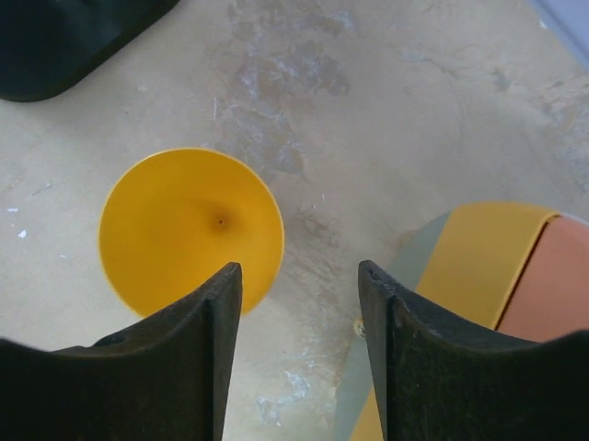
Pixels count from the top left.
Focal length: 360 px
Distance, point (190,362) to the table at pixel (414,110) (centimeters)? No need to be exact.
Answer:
32
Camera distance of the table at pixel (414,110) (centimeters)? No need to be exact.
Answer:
34
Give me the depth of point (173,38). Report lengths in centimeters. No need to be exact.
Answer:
31
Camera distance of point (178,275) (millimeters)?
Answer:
201
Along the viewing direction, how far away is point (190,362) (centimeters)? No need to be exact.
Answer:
8
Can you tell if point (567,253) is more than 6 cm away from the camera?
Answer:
Yes
